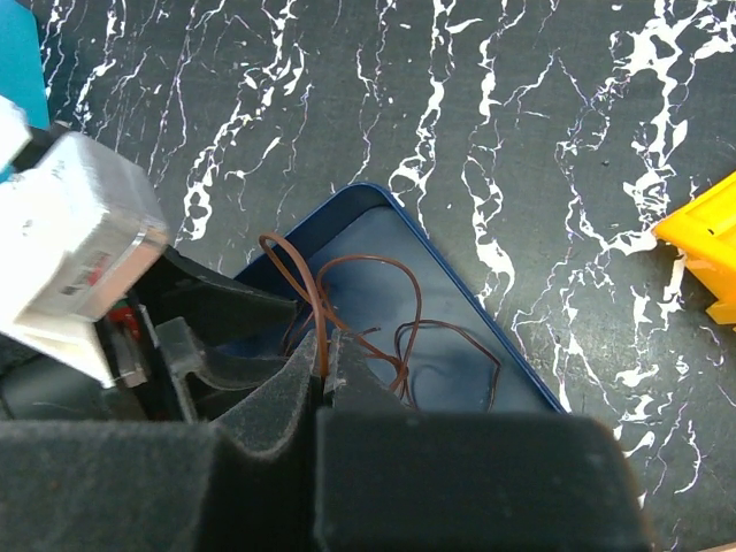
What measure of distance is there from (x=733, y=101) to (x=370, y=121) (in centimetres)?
21.5

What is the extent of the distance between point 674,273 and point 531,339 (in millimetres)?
87

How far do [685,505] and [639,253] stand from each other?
0.459 feet

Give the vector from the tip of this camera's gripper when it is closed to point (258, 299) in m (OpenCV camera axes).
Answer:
(-0.049, -0.006, 0.123)

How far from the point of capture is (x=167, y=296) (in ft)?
0.772

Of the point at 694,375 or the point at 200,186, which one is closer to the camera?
the point at 694,375

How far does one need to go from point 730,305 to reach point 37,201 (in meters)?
0.296

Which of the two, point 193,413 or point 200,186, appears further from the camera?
point 200,186

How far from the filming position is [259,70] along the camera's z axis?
0.372 m

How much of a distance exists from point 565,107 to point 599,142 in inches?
1.20

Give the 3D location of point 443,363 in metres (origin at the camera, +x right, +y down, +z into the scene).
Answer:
(0.046, 0.054, 0.310)

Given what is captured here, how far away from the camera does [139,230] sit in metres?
0.138

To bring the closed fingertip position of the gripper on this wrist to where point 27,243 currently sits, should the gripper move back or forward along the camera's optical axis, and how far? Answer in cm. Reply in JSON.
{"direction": "back", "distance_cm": 1.9}

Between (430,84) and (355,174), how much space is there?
78 millimetres

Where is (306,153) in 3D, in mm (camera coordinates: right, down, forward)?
(-44, -87, 354)

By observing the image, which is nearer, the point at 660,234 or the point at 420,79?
the point at 660,234

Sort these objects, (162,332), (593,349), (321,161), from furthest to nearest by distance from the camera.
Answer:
(321,161) > (593,349) > (162,332)

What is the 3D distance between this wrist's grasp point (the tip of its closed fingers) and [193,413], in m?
0.069

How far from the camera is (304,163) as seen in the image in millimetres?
353

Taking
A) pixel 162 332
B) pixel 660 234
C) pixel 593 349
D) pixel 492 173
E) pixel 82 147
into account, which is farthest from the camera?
pixel 492 173

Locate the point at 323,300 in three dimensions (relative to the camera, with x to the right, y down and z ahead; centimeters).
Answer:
(-2.9, 1.6, 32.8)

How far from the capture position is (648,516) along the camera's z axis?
0.030m

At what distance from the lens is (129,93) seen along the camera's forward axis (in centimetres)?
40.1

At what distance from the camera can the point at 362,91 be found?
0.348m

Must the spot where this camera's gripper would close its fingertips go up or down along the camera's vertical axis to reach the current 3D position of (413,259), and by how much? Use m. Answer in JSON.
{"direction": "up", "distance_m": 0.030}

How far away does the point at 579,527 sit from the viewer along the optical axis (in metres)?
0.029

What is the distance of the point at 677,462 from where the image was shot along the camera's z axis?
0.900 feet
